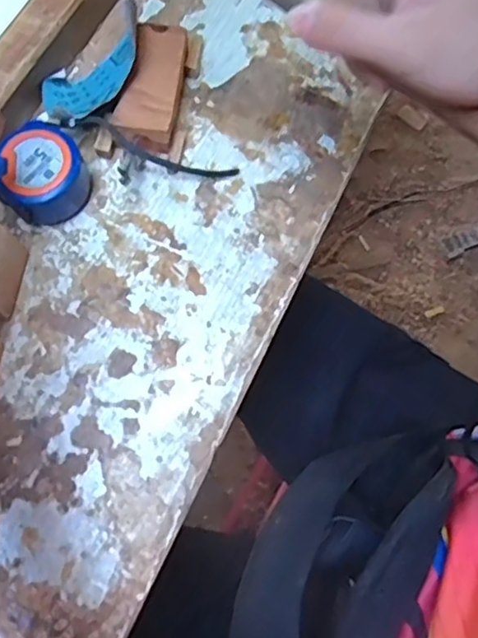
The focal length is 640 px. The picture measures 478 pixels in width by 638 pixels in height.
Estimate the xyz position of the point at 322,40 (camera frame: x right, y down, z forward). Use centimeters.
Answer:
(4.1, -13.8, 30.6)

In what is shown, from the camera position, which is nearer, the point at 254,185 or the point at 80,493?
the point at 80,493

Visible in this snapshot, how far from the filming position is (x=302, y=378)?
68.6 cm

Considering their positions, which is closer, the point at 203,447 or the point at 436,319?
the point at 203,447

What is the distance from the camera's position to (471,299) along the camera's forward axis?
1.240 metres

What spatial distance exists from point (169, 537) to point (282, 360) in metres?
0.315

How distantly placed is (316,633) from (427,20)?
0.400m

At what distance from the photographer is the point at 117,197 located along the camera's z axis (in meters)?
0.456

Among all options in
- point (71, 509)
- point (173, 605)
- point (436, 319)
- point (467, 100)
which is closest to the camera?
point (467, 100)

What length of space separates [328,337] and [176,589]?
28.4 centimetres

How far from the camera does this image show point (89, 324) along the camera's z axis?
1.410ft

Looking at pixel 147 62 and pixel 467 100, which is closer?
pixel 467 100

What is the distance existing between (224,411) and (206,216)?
138 mm

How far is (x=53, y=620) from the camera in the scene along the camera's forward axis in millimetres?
384

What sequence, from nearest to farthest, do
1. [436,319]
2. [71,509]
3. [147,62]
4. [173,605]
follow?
[71,509]
[147,62]
[173,605]
[436,319]

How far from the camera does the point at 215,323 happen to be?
0.436 metres

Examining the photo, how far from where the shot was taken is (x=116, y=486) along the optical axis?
0.404 m

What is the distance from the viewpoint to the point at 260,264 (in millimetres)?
448

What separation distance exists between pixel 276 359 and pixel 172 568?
0.226 m

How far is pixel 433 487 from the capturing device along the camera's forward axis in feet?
1.459

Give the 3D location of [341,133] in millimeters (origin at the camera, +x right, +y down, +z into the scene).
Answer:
(78, -143, 481)

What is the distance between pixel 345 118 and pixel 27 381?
30.2 centimetres

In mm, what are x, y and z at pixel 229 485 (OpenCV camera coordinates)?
(-16, 281, 1125)
